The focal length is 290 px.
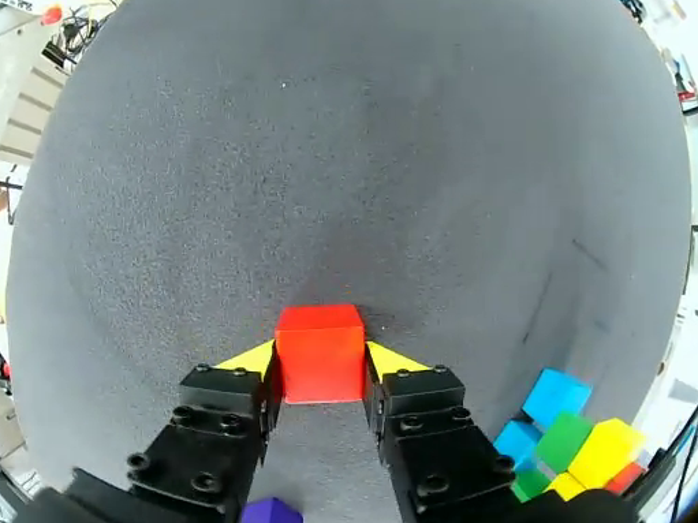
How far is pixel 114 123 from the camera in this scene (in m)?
0.099

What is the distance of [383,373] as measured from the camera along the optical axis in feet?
0.269

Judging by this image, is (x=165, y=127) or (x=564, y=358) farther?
(x=564, y=358)

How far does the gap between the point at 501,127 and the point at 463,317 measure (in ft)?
0.314

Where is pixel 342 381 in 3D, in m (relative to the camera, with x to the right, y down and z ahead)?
(-0.002, 0.042, 0.096)

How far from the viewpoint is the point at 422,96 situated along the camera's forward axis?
0.375ft

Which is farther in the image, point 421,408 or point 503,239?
point 503,239

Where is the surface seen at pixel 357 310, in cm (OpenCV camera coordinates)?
(0.3, 1.9, 11.0)

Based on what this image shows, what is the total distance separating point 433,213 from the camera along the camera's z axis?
0.392 ft

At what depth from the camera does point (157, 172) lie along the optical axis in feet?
0.345

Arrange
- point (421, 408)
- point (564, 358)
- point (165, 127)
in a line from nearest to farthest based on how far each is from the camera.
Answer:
point (421, 408)
point (165, 127)
point (564, 358)

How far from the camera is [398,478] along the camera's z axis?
0.055 meters

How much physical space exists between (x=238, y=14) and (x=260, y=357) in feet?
0.529

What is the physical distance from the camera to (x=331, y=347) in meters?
0.093

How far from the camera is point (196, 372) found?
7.1cm

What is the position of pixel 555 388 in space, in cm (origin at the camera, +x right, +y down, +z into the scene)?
(12.1, 7.7, 12.5)

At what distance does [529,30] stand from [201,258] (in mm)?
239

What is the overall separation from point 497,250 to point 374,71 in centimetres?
10.1

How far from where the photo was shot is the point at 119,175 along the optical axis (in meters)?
0.102

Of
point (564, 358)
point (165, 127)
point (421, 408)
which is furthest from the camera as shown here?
point (564, 358)

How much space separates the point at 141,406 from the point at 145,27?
218mm

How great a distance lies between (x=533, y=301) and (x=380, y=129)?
116mm

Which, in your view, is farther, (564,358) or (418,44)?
(564,358)
